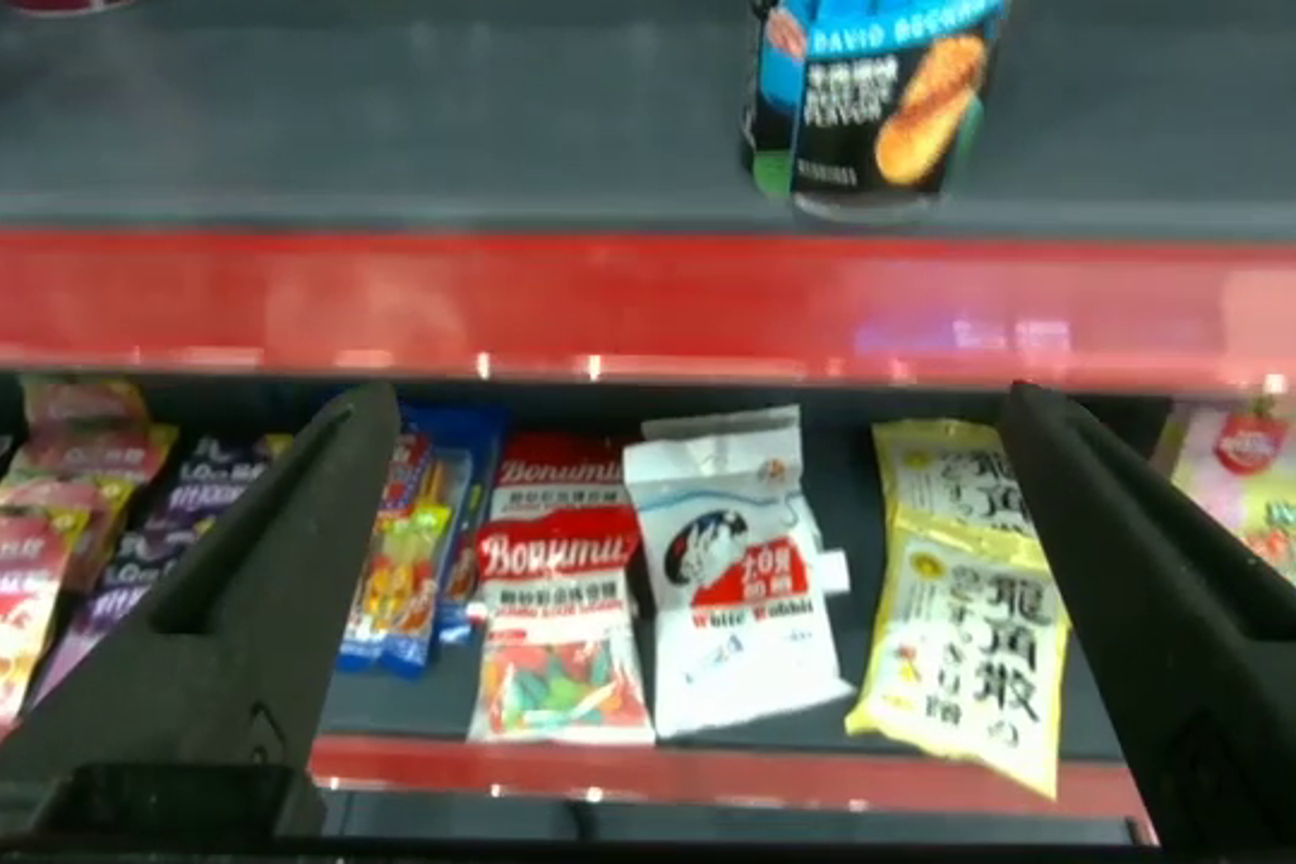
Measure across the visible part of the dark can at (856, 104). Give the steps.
Real size ≈ 7.5 cm
Opposite edges: (750, 104), (980, 104)
Size in the image = 980 - 750 = 230 px
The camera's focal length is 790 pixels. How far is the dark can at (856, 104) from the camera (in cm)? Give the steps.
Distance from the camera = focal length * real size / size in the image = 790 * 7.5 / 230 = 25.8 cm
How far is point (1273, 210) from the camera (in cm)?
27.9
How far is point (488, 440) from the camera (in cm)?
69.2
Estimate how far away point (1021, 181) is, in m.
0.289
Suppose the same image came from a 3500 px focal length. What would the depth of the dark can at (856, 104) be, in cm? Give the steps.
Distance from the camera = focal length * real size / size in the image = 3500 * 7.5 / 230 = 114.1 cm
